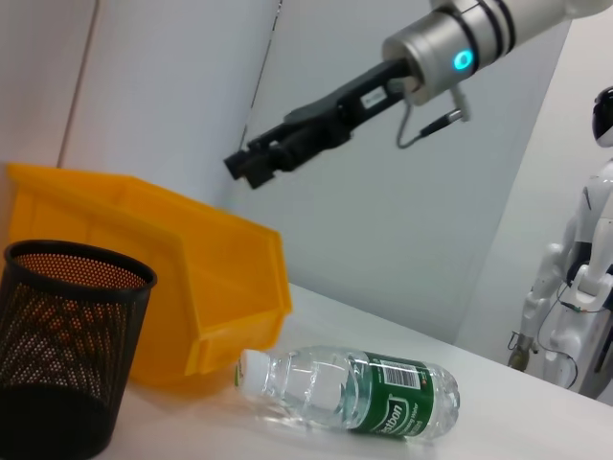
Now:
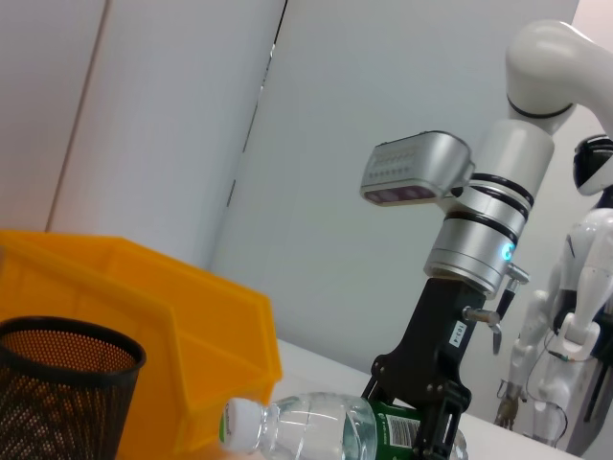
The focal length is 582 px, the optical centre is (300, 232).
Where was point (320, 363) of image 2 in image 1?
[331, 305]
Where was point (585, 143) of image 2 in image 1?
[606, 93]
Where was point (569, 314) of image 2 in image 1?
[583, 266]
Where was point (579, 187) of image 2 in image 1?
[598, 138]
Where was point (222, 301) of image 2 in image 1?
[233, 237]
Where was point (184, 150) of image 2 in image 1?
[194, 91]
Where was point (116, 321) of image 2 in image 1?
[128, 250]
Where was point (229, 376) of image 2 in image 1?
[240, 309]
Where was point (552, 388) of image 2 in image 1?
[563, 338]
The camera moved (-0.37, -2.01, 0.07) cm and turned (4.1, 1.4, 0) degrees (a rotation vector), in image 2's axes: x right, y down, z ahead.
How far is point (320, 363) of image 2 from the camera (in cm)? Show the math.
Match in image 1: (331, 305)
Lens distortion: small
Corrected for the turn = (331, 305) rotated by (-4.1, -1.4, 0) degrees = (317, 348)
Disparity in y = 348 - 363 = -15 px
Pixels from centre = 348 - 232 = 116 px
Depth = (focal length * move down - pixels from centre * move ahead) / disparity = (582 * (-2.01) - 116 * 0.07) / (-15) = (-1169.82 - 8.12) / (-15) = -1177.94 / (-15) = 78.5 cm
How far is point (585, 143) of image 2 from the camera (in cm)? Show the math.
Match in image 1: (606, 93)
Lens distortion: small
Corrected for the turn = (606, 93) rotated by (-4.1, -1.4, 0) degrees = (584, 138)
Disparity in y = 138 - 143 = -5 px, too small to triangulate
Depth ≈ 198.0 cm
